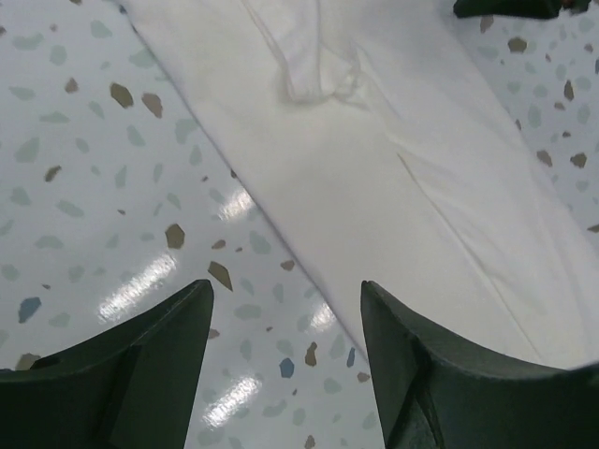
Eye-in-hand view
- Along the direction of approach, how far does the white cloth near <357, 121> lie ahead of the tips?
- Something like 19.2 cm.
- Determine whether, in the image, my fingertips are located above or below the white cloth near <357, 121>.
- In the image, the fingertips are below the white cloth near <357, 121>.
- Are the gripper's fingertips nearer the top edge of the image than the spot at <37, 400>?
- Yes.
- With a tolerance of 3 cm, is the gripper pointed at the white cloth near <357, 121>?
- no
